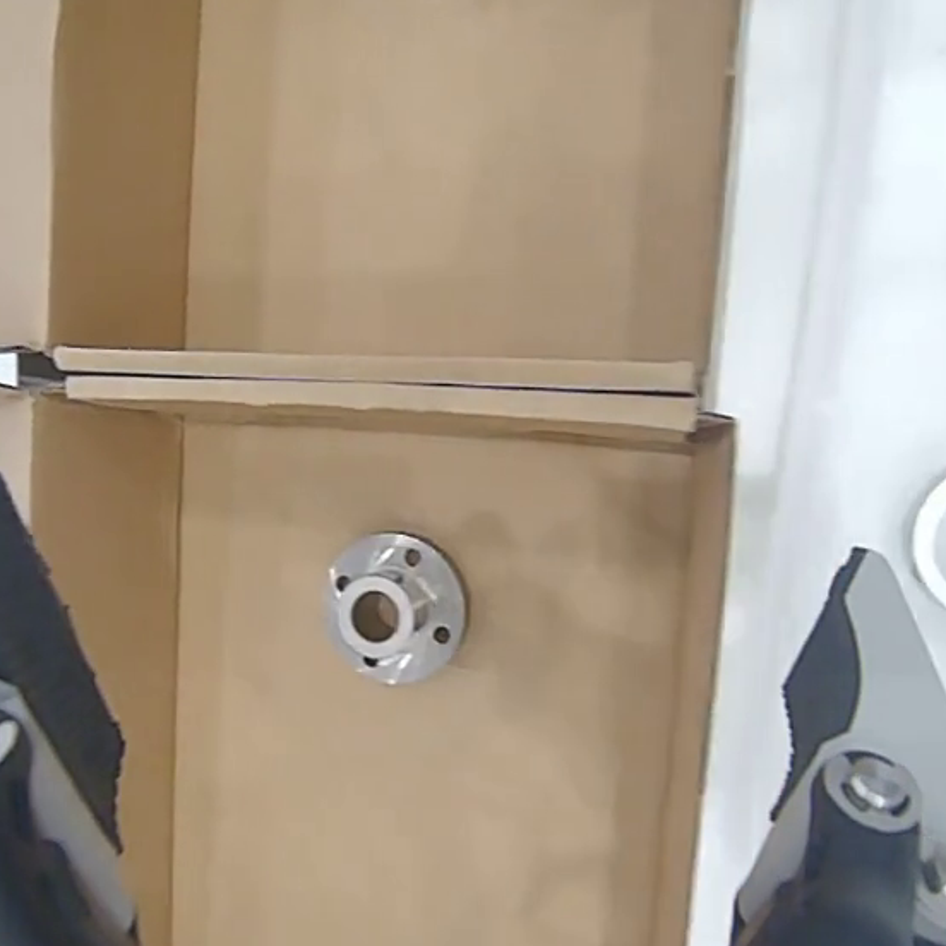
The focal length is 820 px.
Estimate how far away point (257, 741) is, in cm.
33.2
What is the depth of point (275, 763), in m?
0.330
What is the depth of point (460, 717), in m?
0.300
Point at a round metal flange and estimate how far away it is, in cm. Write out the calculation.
Position in the image: (393, 592)
Opposite edges: (395, 533), (395, 682)
Span in pixels = 682 − 533 = 149 px
True span ≈ 5.4 cm
Depth = focal length × true span ÷ span in pixels = 820 × 5.4 ÷ 149 = 29.7 cm
